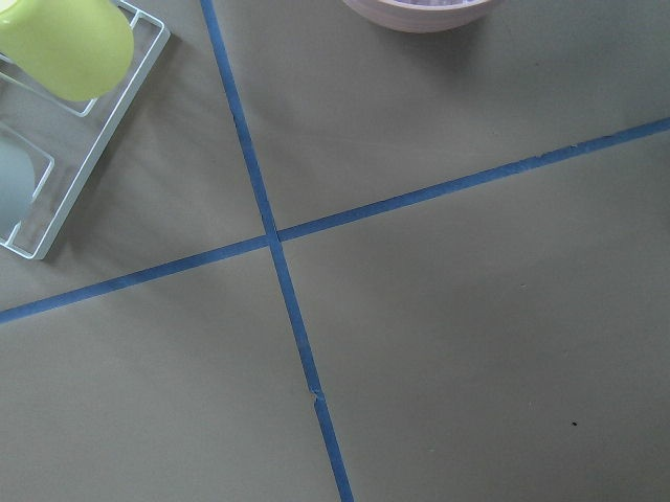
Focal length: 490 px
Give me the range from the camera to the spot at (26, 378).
Around 0.403 m.
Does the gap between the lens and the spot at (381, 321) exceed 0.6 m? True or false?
False.
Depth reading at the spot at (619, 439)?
Around 0.395 m.
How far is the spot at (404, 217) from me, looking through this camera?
Around 0.408 m.
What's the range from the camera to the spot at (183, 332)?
Around 0.404 m.
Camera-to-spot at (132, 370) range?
Around 0.403 m.
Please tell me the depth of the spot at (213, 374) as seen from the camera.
Around 0.402 m.
